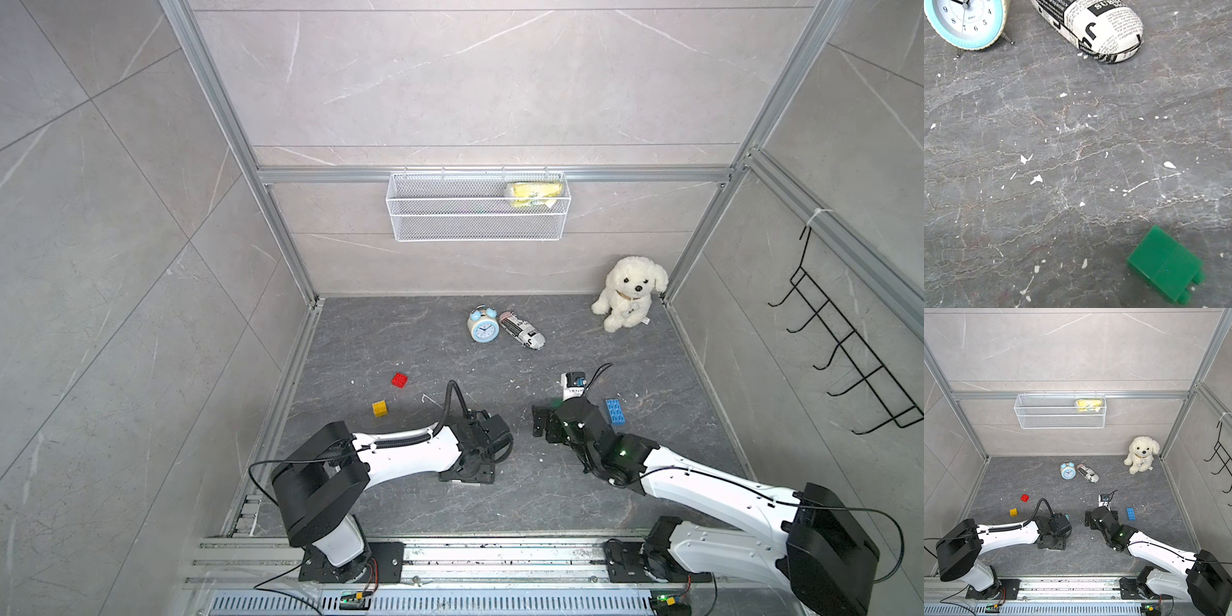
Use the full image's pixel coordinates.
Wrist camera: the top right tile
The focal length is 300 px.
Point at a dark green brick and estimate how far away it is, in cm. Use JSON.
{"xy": [1165, 262], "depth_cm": 19.8}
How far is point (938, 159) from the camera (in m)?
0.289
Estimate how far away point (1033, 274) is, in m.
0.226
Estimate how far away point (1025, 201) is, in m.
0.253
